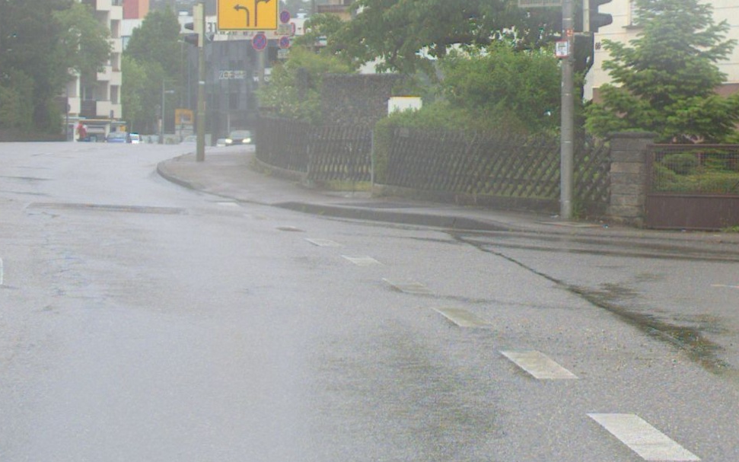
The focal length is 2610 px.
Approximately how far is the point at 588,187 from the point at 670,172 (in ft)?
3.80

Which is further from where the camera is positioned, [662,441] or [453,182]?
[453,182]

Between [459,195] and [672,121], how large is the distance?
3.47 metres

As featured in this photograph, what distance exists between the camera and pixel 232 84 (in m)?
62.4

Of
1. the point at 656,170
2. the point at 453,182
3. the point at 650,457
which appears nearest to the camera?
the point at 650,457

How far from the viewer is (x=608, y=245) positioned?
27.1 m

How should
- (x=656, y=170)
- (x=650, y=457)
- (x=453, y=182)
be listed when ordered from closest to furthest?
(x=650, y=457)
(x=656, y=170)
(x=453, y=182)

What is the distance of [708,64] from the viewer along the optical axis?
3192 centimetres

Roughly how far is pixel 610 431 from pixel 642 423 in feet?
1.04

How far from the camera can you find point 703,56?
31911 millimetres

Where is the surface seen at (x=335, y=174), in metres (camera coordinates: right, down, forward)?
(-0.51, -0.84, 39.15)

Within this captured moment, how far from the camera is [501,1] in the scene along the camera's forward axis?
42.2 m

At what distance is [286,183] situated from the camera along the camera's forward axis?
39535 mm

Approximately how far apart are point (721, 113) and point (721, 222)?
5.88ft

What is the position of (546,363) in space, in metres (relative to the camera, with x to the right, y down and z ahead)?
(1.01, 0.75, 14.88)

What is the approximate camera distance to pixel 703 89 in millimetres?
31972

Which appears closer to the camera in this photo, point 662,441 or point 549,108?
point 662,441

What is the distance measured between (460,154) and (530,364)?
65.3 feet

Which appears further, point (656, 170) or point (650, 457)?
point (656, 170)

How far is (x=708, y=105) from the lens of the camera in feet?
104

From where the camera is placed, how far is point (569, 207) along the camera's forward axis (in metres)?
32.3

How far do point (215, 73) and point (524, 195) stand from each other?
97.8 ft

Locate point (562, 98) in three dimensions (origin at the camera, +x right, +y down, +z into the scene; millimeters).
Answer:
(2688, -1840, 36391)
